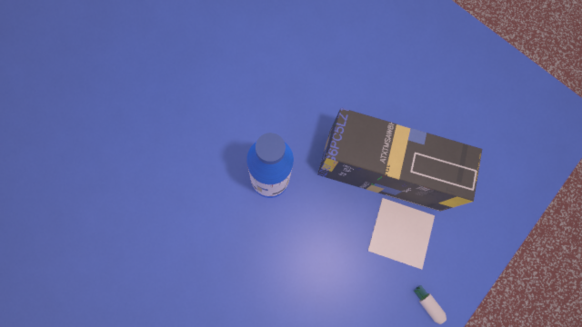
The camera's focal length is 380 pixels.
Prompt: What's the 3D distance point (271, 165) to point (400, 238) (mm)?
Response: approx. 230 millimetres

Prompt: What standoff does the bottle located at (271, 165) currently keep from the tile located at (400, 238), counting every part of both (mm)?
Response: approx. 131 millimetres

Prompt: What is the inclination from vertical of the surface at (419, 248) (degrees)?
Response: approx. 90°

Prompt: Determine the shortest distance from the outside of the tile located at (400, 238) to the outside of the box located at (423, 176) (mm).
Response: approx. 6 millimetres

